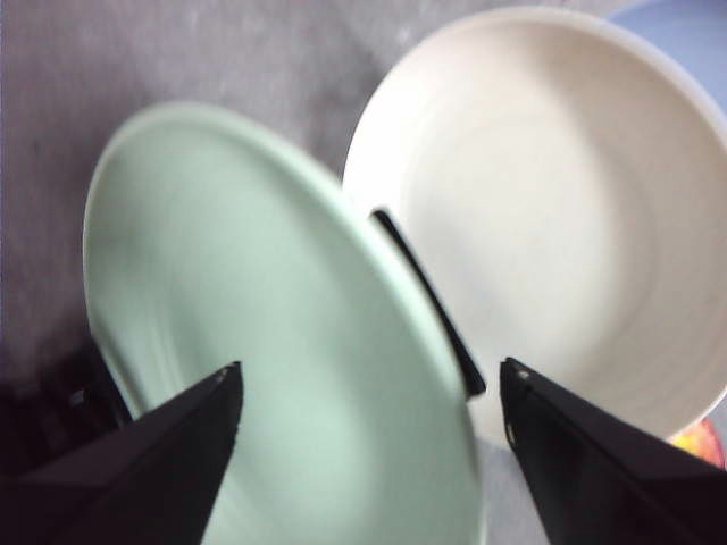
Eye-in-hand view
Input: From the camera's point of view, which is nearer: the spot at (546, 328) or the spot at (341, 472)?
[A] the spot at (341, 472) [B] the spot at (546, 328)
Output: [A] the spot at (341, 472)
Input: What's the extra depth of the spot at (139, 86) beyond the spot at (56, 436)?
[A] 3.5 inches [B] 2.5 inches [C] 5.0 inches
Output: [A] 3.5 inches
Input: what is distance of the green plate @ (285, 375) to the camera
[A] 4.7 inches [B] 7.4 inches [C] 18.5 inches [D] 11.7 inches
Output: [B] 7.4 inches
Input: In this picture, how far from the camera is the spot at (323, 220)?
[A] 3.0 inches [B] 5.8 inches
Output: [B] 5.8 inches
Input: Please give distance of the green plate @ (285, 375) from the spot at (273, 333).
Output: 0.6 inches
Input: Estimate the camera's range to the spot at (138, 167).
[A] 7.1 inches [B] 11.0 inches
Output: [A] 7.1 inches
